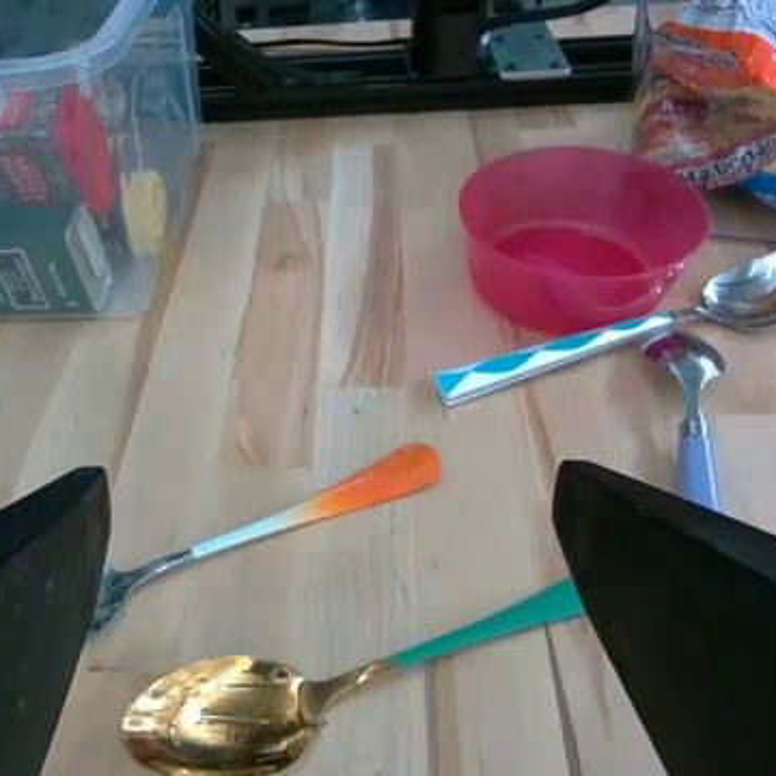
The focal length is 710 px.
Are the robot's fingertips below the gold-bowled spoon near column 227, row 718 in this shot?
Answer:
No.
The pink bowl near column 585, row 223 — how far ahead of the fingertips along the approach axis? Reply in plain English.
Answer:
The pink bowl is 31 cm ahead.
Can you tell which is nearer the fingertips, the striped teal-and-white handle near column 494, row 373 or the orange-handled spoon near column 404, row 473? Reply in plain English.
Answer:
Should be the orange-handled spoon.
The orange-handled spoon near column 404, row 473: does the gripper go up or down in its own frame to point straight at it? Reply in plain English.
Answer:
To aim directly at the orange-handled spoon near column 404, row 473, the end effector must shift, in its own frame, down.
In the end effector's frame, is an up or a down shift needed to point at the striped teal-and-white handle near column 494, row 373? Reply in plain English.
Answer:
In the tool frame, pointing straight at the striped teal-and-white handle near column 494, row 373 requires the gripper to move down.
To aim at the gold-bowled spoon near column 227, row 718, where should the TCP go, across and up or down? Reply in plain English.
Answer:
About 3 cm to the left and 12 cm down.
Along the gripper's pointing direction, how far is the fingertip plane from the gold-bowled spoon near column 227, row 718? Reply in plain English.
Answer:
Looks like 7 cm.
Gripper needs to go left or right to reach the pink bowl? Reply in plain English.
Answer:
Right, no doubt.
